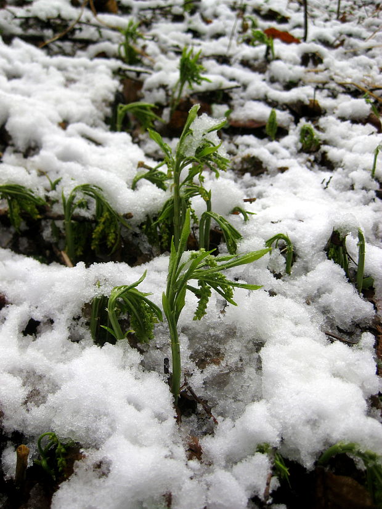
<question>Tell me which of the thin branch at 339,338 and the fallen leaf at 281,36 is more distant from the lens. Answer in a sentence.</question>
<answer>Of the thin branch at 339,338 and the fallen leaf at 281,36, the camera is farther from the fallen leaf.</answer>
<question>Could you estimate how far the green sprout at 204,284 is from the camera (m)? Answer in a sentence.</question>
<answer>In this image, the depth of the green sprout at 204,284 is roughly 0.314 meters.</answer>
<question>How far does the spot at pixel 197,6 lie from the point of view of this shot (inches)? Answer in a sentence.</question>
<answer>The spot at pixel 197,6 lies at roughly 35.1 inches from the camera.</answer>
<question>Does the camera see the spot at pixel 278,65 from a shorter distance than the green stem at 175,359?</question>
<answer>no</answer>
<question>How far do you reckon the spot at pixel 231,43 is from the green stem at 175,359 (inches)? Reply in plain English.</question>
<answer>Straight-line distance, the spot at pixel 231,43 to the green stem at 175,359: 26.3 inches.</answer>
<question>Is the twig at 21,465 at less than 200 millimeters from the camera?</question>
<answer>no</answer>
